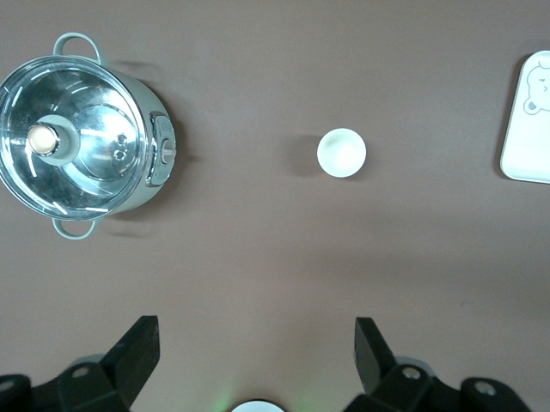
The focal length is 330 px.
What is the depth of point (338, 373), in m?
0.68
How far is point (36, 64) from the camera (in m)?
0.47
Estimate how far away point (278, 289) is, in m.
0.66
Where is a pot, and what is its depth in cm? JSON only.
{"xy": [88, 137], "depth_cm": 56.8}
